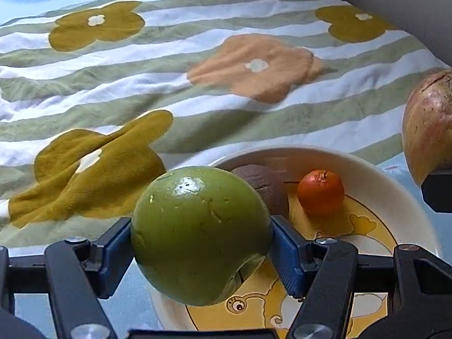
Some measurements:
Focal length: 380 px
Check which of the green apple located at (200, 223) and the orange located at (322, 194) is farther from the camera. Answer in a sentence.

The orange is deeper.

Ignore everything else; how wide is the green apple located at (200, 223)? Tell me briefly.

Somewhere near 46 mm.

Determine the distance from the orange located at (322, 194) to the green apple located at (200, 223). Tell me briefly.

Around 176 mm, point to point.

